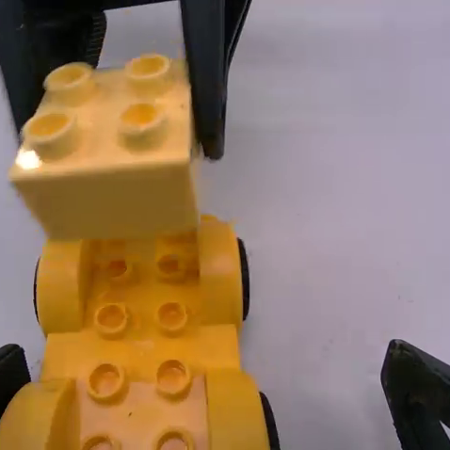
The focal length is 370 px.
> Judging by the image, how wide do you think the yellow lego block near (101,169) is?
About 31 millimeters.
> Camera distance of the yellow lego block near (101,169)?
It's about 62 millimeters away.
